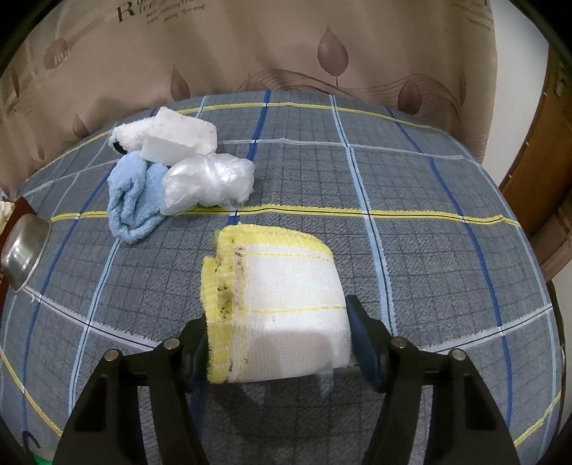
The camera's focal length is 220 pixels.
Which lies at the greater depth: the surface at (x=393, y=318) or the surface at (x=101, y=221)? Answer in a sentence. Comparing the surface at (x=101, y=221) and the surface at (x=393, y=318), the more distant object is the surface at (x=101, y=221).
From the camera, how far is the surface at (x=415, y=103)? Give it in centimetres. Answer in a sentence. The distance from the camera to the surface at (x=415, y=103) is 30.0 cm.
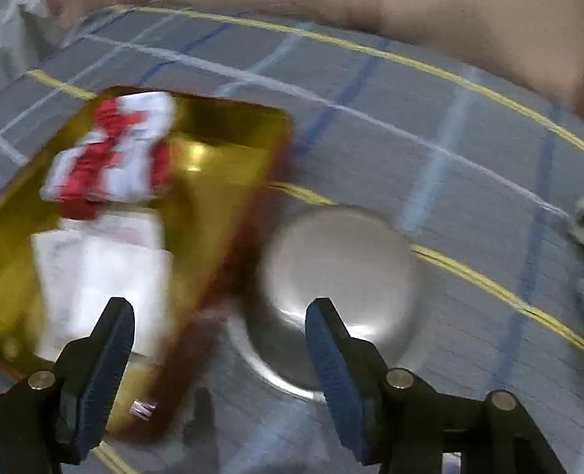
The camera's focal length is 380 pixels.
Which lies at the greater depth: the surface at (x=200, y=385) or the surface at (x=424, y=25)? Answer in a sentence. Comparing the surface at (x=424, y=25) and the surface at (x=200, y=385), the more distant object is the surface at (x=424, y=25).
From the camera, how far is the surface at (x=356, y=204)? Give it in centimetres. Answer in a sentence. The distance from the camera to the surface at (x=356, y=204) is 27.5 cm.
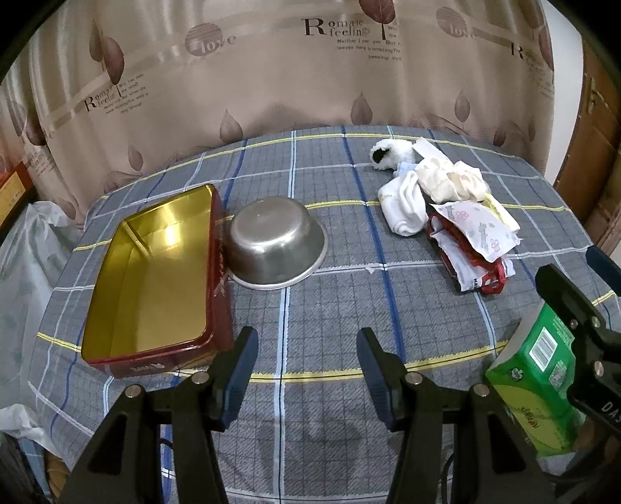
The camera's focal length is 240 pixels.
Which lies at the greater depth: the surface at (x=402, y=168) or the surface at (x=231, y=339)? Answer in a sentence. Comparing the surface at (x=231, y=339) and the surface at (x=402, y=168), the more distant object is the surface at (x=402, y=168).
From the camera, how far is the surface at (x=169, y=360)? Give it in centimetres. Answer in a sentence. The distance from the camera to the surface at (x=169, y=360) is 17.2 cm.
